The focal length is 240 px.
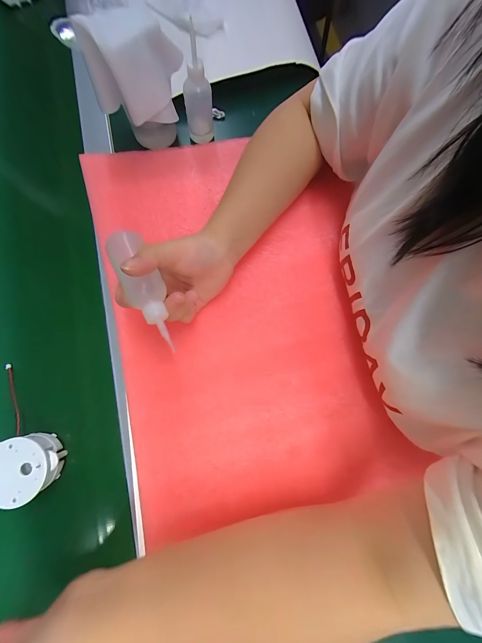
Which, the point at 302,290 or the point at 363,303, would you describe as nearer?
the point at 363,303

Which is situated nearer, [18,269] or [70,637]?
[70,637]

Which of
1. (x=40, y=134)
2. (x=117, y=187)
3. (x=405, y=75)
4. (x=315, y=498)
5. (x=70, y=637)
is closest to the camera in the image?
(x=70, y=637)

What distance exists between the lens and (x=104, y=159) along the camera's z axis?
31.5 cm

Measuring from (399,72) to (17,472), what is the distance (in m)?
0.497

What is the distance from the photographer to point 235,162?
34.1 centimetres

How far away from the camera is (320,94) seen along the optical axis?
0.246 meters

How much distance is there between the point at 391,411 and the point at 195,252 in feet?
0.837

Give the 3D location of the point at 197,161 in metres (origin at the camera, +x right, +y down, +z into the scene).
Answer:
(-0.060, -0.223, 0.328)

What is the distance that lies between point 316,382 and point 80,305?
3.622 feet

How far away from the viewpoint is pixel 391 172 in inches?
8.33

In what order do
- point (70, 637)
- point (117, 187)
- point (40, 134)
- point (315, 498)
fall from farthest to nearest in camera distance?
point (40, 134) > point (117, 187) > point (315, 498) > point (70, 637)

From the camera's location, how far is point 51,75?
49.9cm

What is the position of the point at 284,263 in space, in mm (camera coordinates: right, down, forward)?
(56, -75, 309)

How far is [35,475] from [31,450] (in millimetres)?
24

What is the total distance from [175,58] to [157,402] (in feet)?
1.330

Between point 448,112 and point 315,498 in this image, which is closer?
point 448,112

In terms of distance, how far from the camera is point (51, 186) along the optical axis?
771 millimetres

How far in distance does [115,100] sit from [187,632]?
0.514 meters

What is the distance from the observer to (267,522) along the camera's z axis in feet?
0.730

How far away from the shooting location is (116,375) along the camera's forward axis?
0.279 metres

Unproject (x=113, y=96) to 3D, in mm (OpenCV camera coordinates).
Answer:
(-153, -270, 284)

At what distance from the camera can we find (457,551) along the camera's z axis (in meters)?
0.141
